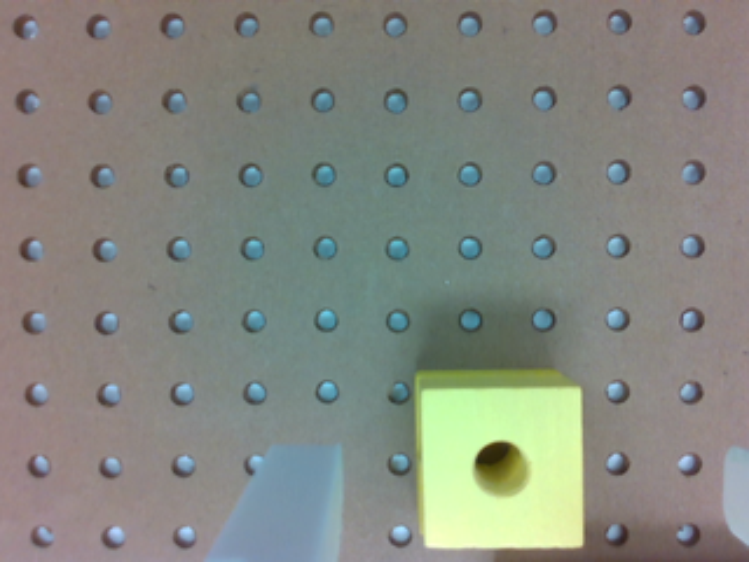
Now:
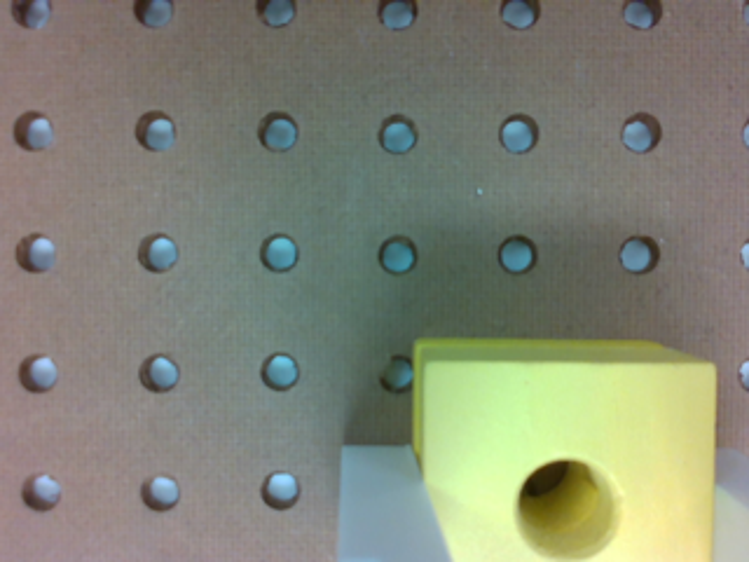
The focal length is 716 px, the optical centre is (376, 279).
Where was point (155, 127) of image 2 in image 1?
[251, 244]
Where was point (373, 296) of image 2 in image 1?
[383, 346]
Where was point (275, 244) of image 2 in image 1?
[323, 314]
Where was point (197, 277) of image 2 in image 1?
[277, 335]
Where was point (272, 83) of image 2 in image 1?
[322, 219]
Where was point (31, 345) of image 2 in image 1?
[178, 377]
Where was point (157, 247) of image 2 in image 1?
[252, 316]
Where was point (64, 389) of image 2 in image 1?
[198, 403]
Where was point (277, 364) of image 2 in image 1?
[325, 387]
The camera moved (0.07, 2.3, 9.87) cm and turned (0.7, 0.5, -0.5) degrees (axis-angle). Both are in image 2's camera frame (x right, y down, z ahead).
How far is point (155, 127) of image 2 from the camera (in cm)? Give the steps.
Same point in image 1: (251, 244)
Lens distortion: small
With the camera's turn undone = (251, 244) rotated by (-0.7, -0.5, 0.5) degrees = (245, 252)
Shift in y = 252 − 127 = 125 px
Pixels from centre = 252 − 279 = -27 px
Depth = (focal length × move down − pixels from centre × move ahead) ÷ shift = (716 × 2.3 − (-27) × 9.87) ÷ 125 = (1646.8 − (-266.49)) ÷ 125 = 1913.29 ÷ 125 = 15.3 cm
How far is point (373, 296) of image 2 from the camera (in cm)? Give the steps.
Same point in image 1: (383, 346)
Lens distortion: small
With the camera's turn undone = (383, 346) rotated by (-0.7, -0.5, 0.5) degrees = (376, 355)
Shift in y = 355 − 296 = 59 px
Pixels from centre = 355 − 279 = 76 px
Depth = (focal length × move down − pixels from centre × move ahead) ÷ shift = (716 × 2.3 − 76 × 9.87) ÷ 59 = (1646.8 − 750.12) ÷ 59 = 896.68 ÷ 59 = 15.2 cm
